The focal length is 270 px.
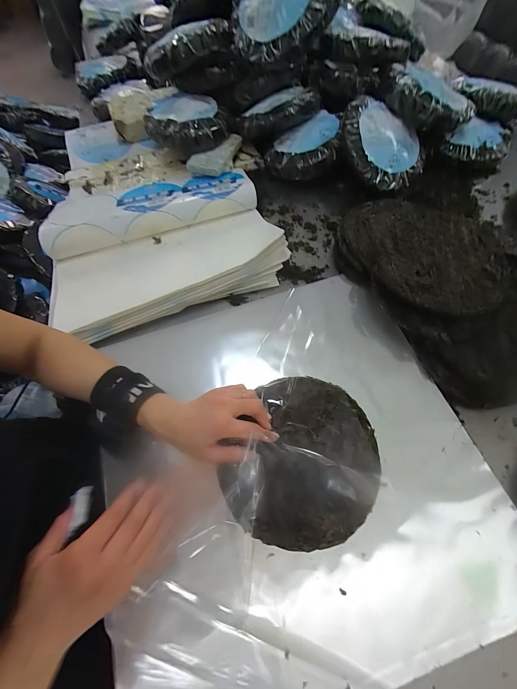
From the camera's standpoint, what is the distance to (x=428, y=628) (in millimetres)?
294

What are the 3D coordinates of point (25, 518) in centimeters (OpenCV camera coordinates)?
(-27.1, 20.2, 30.9)

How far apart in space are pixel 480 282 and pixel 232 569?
523 millimetres

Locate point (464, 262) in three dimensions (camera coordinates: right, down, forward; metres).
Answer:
(0.324, -0.129, 0.418)

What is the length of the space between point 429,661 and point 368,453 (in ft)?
0.699

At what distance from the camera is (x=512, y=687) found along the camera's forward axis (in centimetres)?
27.8

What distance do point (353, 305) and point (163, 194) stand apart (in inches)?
17.96

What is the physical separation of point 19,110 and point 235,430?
1.552 meters

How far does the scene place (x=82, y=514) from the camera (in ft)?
0.858

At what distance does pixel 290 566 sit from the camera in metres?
0.325

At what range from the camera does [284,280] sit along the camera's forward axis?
1.705 feet

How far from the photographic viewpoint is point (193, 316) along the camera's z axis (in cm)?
48.1

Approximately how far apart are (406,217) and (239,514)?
51.7 centimetres

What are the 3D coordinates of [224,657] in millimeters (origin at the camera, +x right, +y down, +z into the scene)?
(-35, 331, 281)

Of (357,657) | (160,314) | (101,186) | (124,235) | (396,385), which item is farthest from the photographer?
(101,186)

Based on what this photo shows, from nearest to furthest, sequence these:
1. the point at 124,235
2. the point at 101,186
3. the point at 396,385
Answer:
the point at 396,385 → the point at 124,235 → the point at 101,186

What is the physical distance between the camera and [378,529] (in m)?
0.336

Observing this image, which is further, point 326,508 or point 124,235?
point 124,235

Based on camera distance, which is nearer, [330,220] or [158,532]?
[158,532]

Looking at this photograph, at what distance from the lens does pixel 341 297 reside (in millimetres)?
507

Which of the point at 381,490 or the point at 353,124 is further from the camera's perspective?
the point at 353,124

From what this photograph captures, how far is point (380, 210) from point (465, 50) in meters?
2.111

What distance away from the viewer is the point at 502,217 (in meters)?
0.557
